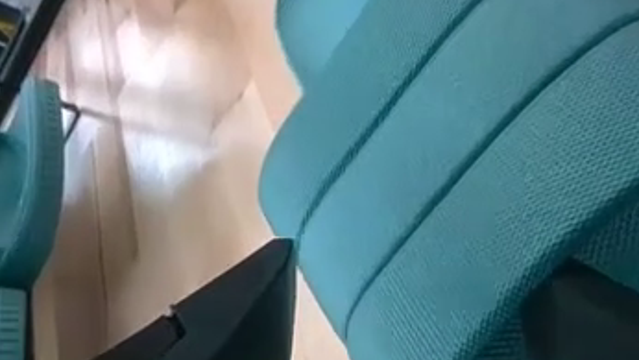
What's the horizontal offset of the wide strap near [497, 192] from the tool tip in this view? Compared with the fingertips, the wide strap near [497, 192] sits off to the side by 1.6 centimeters to the right.
